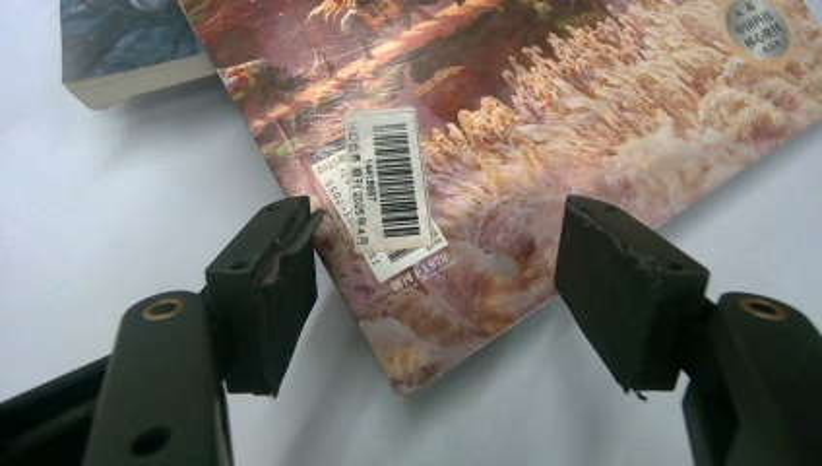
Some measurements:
Operator: Would the left arm have the shorter reach to the magazine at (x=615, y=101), if arms stood at the photo's left and right edges?
Robot: no
Operator: Where would the magazine land, top or bottom, once the image is given a quarter-turn counterclockwise?
Robot: top
